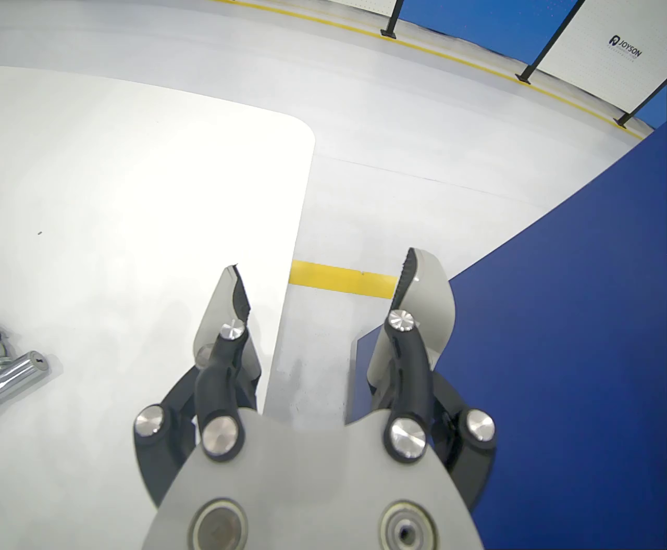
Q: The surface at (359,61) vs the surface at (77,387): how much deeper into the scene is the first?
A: 160.0 cm
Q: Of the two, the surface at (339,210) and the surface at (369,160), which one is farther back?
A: The surface at (369,160)
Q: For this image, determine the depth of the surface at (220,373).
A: 7.7 cm
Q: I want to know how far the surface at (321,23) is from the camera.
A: 198.3 cm
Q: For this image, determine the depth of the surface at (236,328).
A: 9.5 cm
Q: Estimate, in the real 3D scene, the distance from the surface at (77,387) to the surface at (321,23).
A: 279.4 cm
